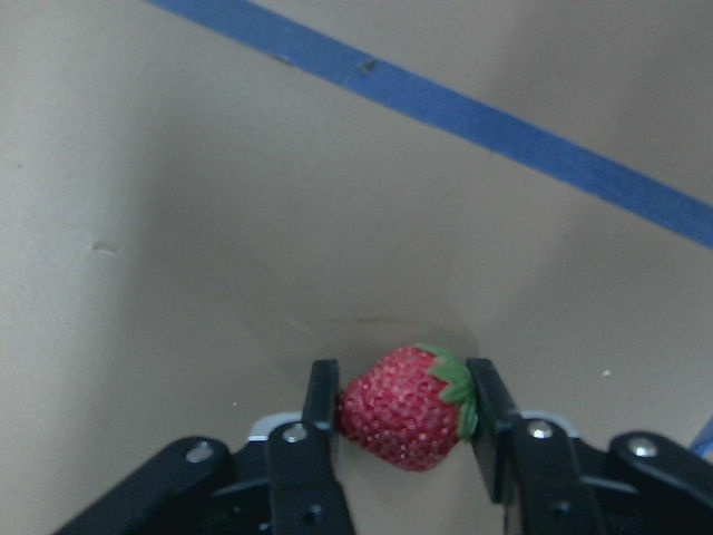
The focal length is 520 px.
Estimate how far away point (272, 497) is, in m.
0.083
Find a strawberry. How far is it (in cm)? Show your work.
Pixel: (409, 409)
Opposite edges: (362, 446), (465, 366)
Apparent span = sqrt((465 - 362)^2 + (446 - 366)^2) = 130 px
Physical span ≈ 3.5 cm
Distance = focal length * physical span / apparent span = 520 * 3.5 / 130 = 14.0 cm
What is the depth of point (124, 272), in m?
0.150
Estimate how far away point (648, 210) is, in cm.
13.5
